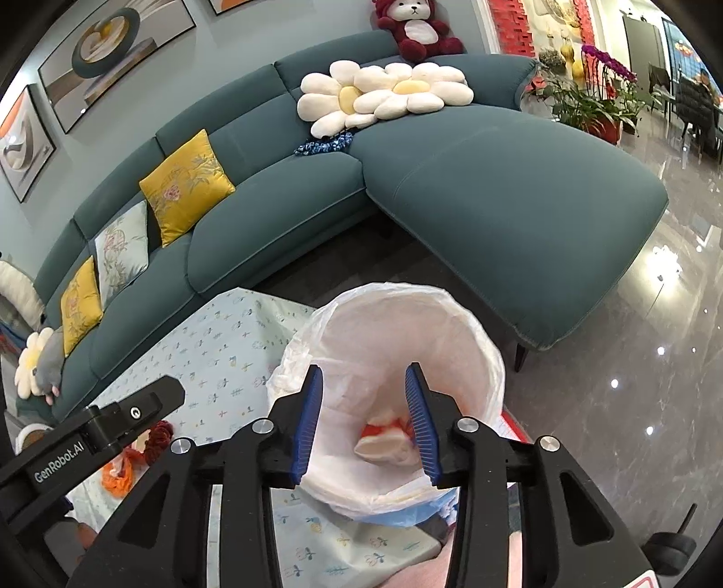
Question: From where this photo was taken, how far away is the surface at (358, 458)?
Answer: ~14.7 inches.

Question: Under 20 inches from the camera, the surface at (293, 509)?
Answer: Yes.

Question: what is distance between the surface at (337, 533) and the surface at (317, 386)
Answer: ~9.1 inches.

Question: distance camera the surface at (317, 386)
Answer: ~4.6 inches.

